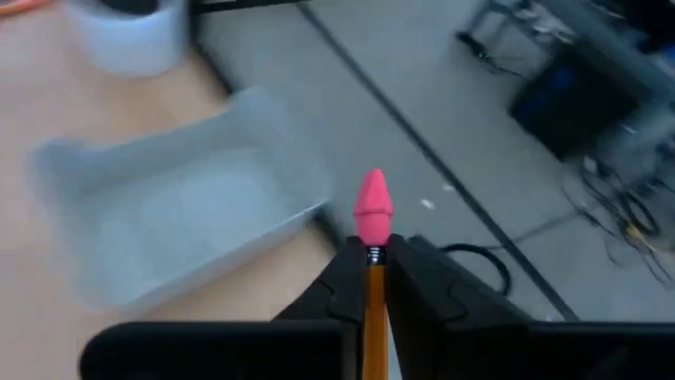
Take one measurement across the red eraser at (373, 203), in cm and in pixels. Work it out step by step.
Real size ~ 2.3 cm
Endpoints: (373, 170), (373, 245)
Apparent size = 245 - 170 = 75 px
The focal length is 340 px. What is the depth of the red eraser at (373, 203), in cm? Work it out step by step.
Distance = focal length * real size / apparent size = 340 * 2.3 / 75 = 10.4 cm
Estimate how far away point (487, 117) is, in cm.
204.0
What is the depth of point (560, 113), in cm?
188.1
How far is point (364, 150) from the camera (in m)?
1.637
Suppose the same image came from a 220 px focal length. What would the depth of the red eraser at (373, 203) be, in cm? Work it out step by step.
Distance = focal length * real size / apparent size = 220 * 2.3 / 75 = 6.7 cm
